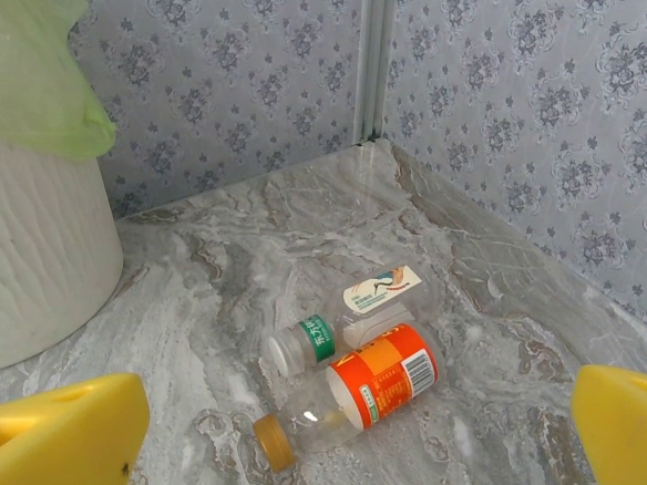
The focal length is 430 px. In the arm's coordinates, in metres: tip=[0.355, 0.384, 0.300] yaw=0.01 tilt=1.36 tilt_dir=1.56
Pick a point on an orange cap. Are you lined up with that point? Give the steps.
Orange cap: pixel (275, 443)
Where the gripper would land if it went straight down: below the image
Error right in the image ≈ -0.043 m
Error up in the image ≈ 0.098 m
Image right, in the arm's axes = (cos(yaw), sin(yaw)) = (cos(0.01), sin(0.01)) = (1.000, 0.010)
Image up, in the arm's axes = (-sin(yaw), cos(yaw)) = (-0.010, 1.000)
Move = error right · image right + error up · image up = -0.043 · (1.000, 0.010) + 0.098 · (-0.010, 1.000) = (-0.044, 0.098) m
Goal = tip + move = (0.355, 0.384) + (-0.044, 0.098) = (0.311, 0.482) m
Distance to move = √((-0.044)² + 0.098²) = 0.107 m
Lined up (within 0.02 m)? 0.107 ≥ 0.02, so no
